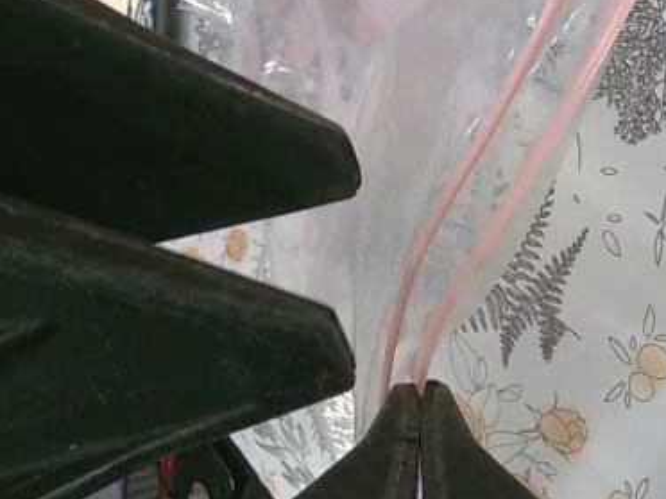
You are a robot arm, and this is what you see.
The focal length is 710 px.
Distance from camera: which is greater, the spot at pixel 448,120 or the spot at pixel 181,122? The spot at pixel 448,120 lies farther out.
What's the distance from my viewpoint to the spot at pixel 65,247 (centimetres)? Estimated at 8 cm.
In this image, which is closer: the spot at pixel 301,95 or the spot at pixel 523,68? The spot at pixel 523,68 is closer.
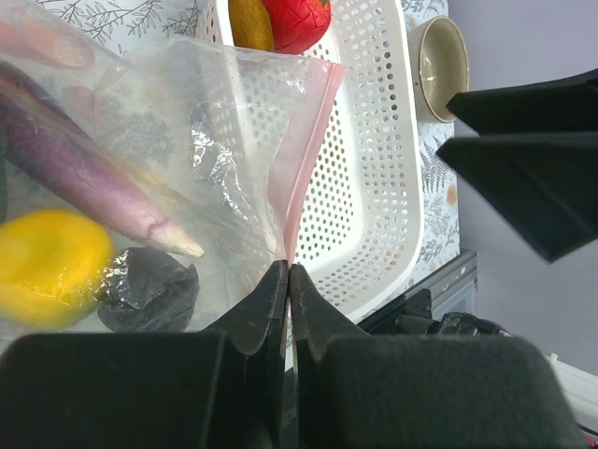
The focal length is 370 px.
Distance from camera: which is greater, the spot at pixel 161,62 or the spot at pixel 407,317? The spot at pixel 407,317 lies farther out.
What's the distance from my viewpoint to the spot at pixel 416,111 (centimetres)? Estimated at 52 cm.
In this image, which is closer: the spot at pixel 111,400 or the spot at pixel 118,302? The spot at pixel 111,400 is closer.
